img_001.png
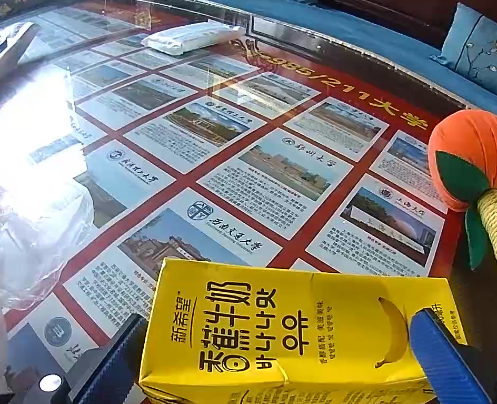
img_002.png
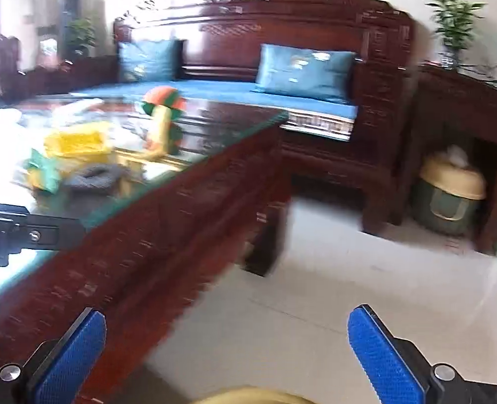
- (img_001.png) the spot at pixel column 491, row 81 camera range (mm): 836
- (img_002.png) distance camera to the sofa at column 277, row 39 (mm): 1578
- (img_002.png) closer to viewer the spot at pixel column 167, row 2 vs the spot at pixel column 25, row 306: spot at pixel column 25, row 306
